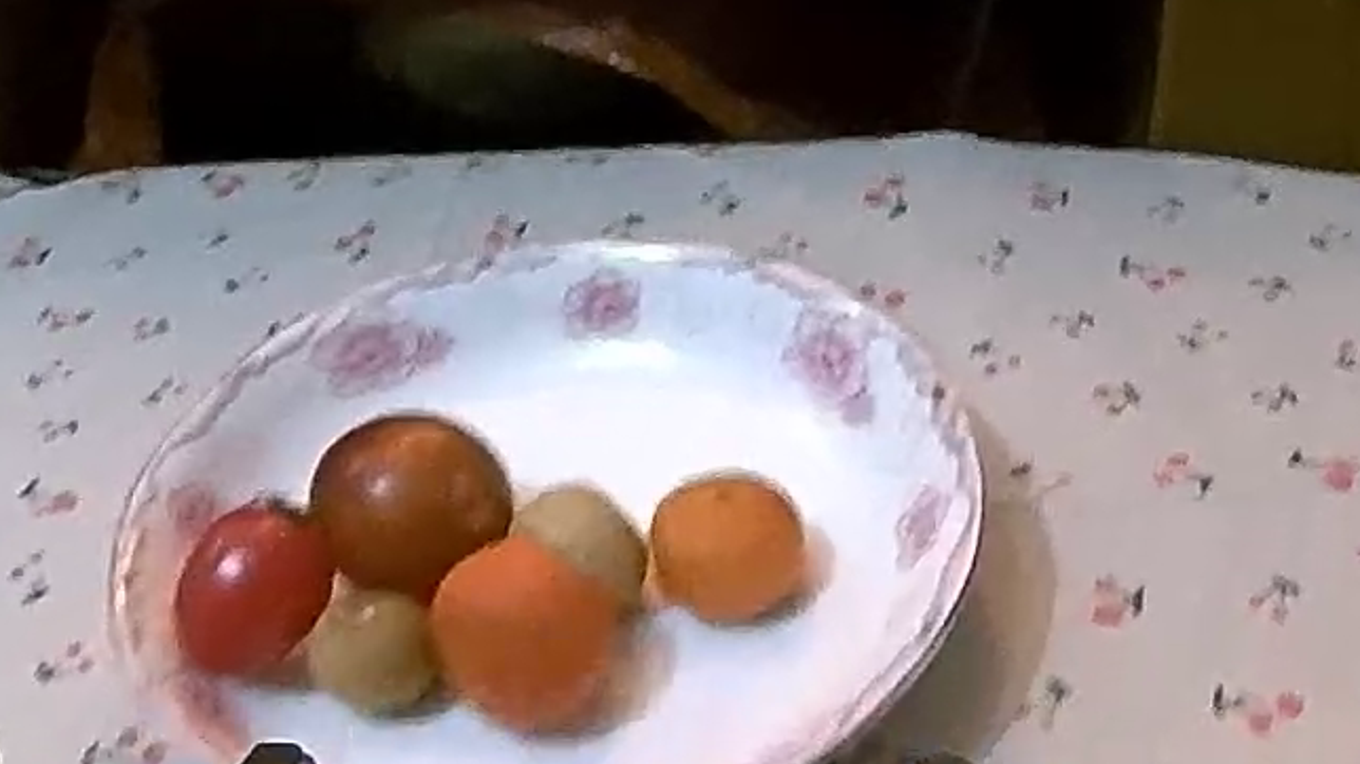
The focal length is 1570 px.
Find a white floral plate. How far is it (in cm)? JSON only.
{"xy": [634, 370], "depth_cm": 38.2}
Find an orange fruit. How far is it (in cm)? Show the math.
Location: (518, 617)
Edges: (442, 582), (605, 688)
Apparent size = sqrt((605 - 442)^2 + (688 - 582)^2) = 194 px
True size ≈ 3.7 cm
Distance from the camera = focal length * true size / apparent size = 1570 * 3.7 / 194 = 29.9 cm
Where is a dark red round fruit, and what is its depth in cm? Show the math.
Location: (260, 579)
Edges: (201, 667), (298, 514)
Apparent size = sqrt((298 - 201)^2 + (667 - 514)^2) = 181 px
True size ≈ 3.7 cm
Distance from the camera = focal length * true size / apparent size = 1570 * 3.7 / 181 = 32.1 cm
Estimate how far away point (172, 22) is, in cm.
54.8
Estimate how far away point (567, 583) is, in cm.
29.7
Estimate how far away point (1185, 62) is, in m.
0.442
